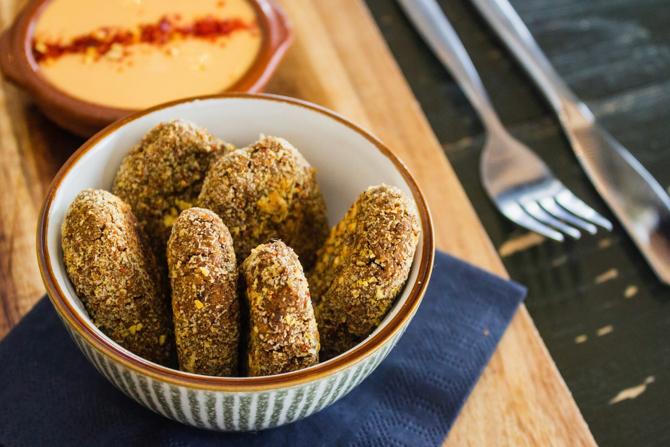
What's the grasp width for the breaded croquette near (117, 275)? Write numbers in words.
Three centimetres.
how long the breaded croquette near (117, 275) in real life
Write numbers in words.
Six centimetres.
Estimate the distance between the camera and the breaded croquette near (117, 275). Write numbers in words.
Twenty-nine centimetres.
